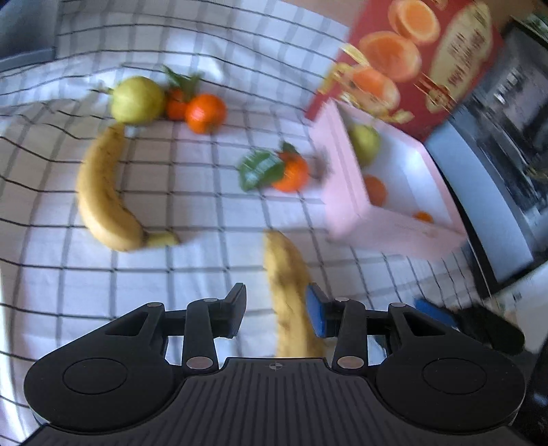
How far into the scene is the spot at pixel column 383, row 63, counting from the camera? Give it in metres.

0.289 m or so.

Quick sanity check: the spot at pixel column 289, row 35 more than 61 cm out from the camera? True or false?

false

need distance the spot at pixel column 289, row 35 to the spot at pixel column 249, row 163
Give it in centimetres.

About 25.4 cm, straight-line.

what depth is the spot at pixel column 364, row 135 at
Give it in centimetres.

The depth is 30.6 cm.

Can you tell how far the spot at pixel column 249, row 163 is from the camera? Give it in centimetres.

The depth is 24.8 cm.

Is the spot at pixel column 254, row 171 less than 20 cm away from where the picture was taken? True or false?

false

